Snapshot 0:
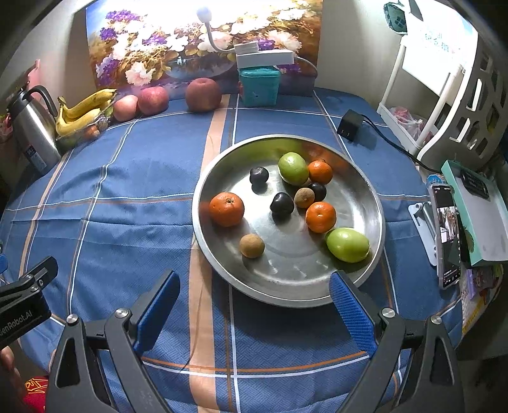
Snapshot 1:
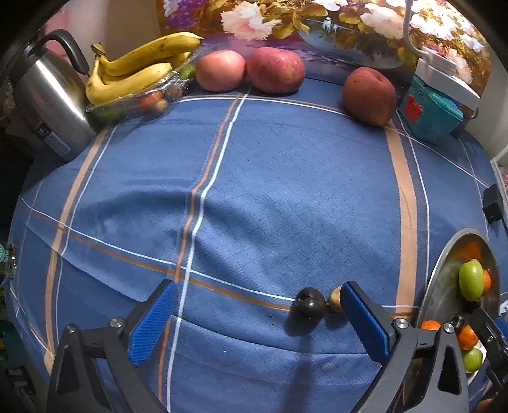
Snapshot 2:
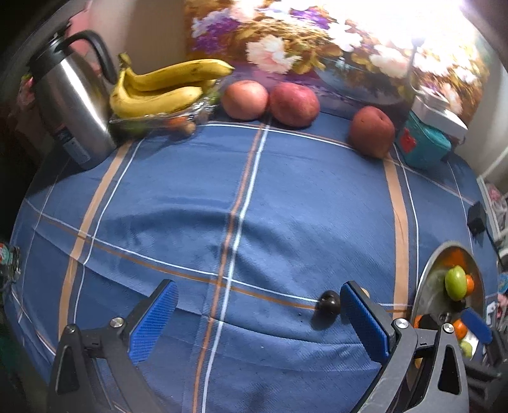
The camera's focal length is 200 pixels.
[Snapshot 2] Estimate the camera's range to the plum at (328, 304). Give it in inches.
6
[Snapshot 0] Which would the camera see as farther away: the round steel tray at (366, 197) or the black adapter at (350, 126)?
black adapter
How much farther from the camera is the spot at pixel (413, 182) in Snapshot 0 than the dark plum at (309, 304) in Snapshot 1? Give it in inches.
6
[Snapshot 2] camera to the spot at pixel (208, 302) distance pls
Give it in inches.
7
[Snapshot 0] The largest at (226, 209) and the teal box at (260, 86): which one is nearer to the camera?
largest
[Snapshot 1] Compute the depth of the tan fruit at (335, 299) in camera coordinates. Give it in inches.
5
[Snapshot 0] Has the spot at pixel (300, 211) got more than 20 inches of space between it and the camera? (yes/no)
no
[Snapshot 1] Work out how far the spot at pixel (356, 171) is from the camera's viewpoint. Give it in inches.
7
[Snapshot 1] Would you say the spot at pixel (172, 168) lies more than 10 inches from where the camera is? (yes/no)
no
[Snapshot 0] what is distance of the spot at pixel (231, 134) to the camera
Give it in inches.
12
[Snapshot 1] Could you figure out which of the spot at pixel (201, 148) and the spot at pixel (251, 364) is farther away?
spot at pixel (201, 148)
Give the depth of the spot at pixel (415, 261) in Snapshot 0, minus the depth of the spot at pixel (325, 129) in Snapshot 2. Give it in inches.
-3
